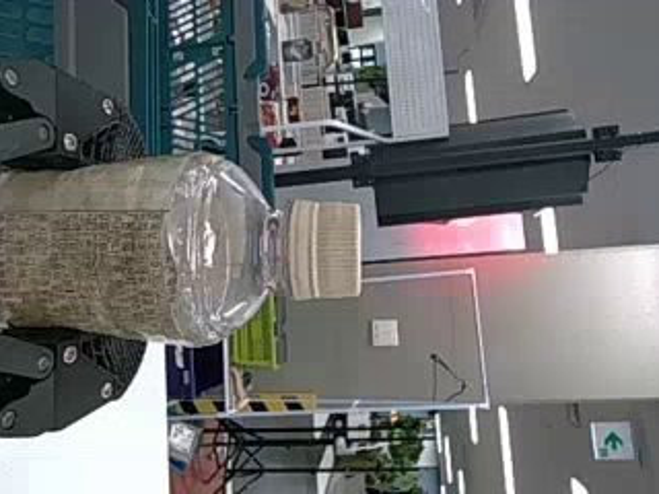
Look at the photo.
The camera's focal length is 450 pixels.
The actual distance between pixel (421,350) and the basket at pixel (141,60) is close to one hundred eighty-nine centimetres.
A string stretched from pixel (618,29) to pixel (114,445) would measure three hundred sixty-eight centimetres.
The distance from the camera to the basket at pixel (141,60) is fifty-six centimetres.
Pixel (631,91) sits two hundred eighty-three centimetres from the camera.
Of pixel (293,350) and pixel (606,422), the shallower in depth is pixel (293,350).
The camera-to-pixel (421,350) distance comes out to two hundred sixteen centimetres.
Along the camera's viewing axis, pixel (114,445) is sixty-three centimetres out.
